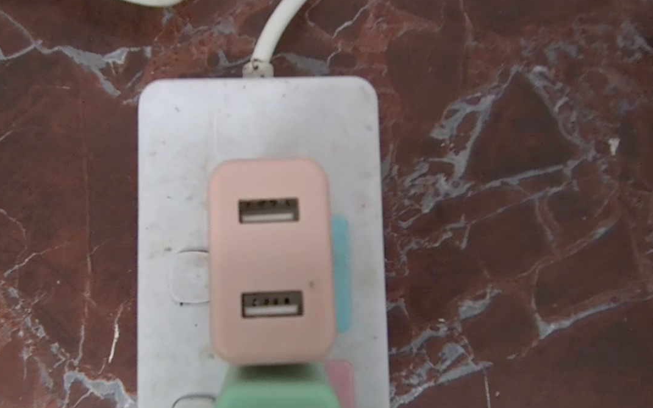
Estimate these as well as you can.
Input: The surface at (55, 18) is how far from the camera?
A) 27.7 in B) 58.0 in C) 6.3 in D) 13.2 in
Output: C) 6.3 in
Input: Can you see whether the surface at (603, 232) or the surface at (350, 247) is farther from the camera?
A) the surface at (350, 247) B) the surface at (603, 232)
Output: B) the surface at (603, 232)
Input: From where the camera sits, does the surface at (260, 226) lie nearer than the surface at (342, 334)?
A) Yes B) No
Output: A) Yes
